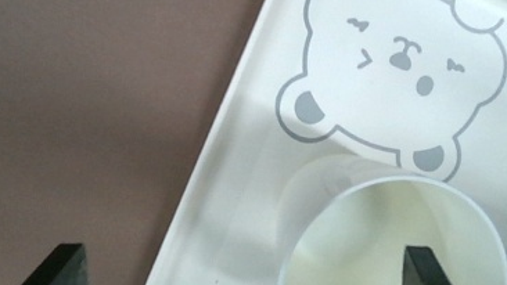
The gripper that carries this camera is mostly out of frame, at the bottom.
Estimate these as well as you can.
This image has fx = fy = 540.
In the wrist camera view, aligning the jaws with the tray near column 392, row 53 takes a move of 6 centimetres to the right and 6 centimetres up.
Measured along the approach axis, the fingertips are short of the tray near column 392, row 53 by 9 centimetres.
